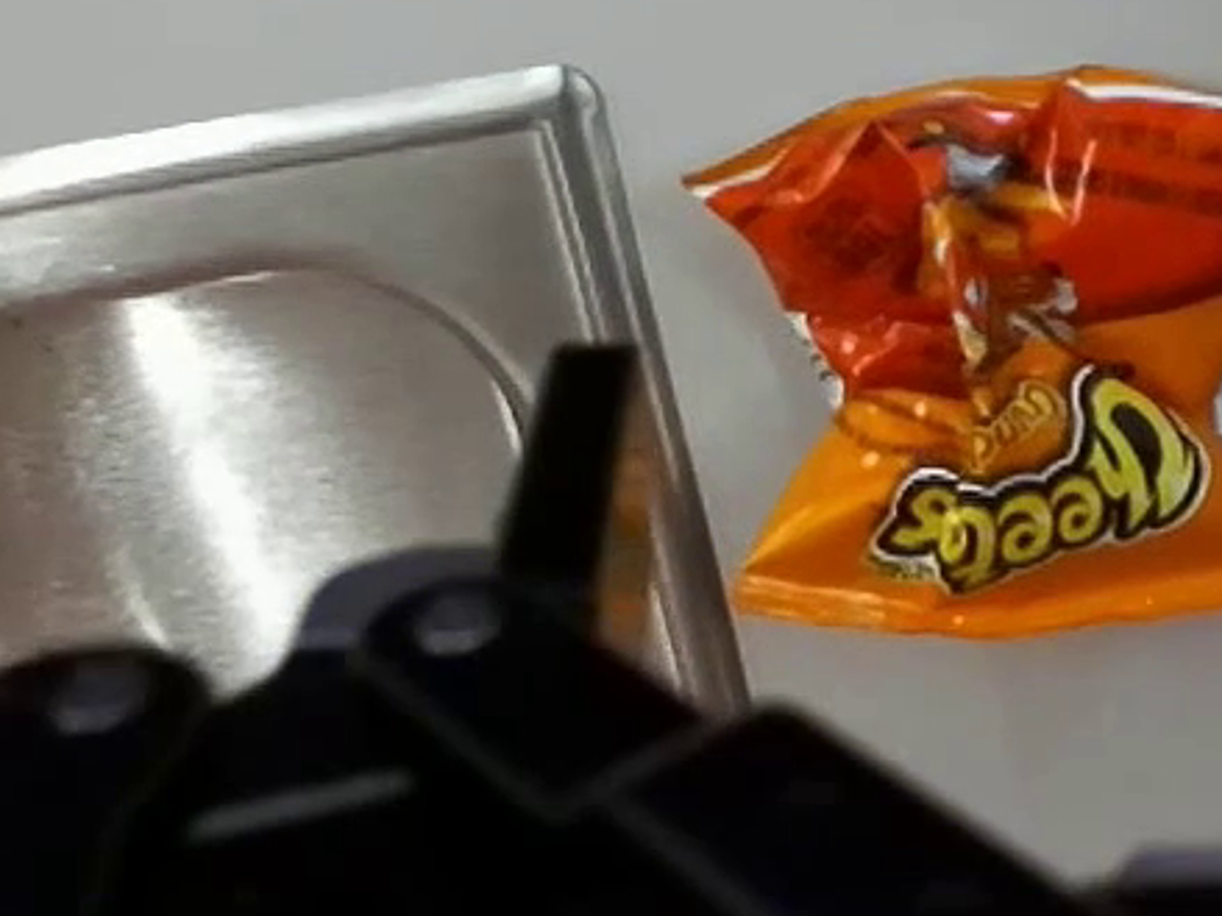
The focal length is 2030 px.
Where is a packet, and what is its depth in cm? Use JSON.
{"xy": [995, 226], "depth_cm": 38.8}
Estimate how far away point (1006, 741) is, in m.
0.455
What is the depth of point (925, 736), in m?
0.457
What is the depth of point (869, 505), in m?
0.382
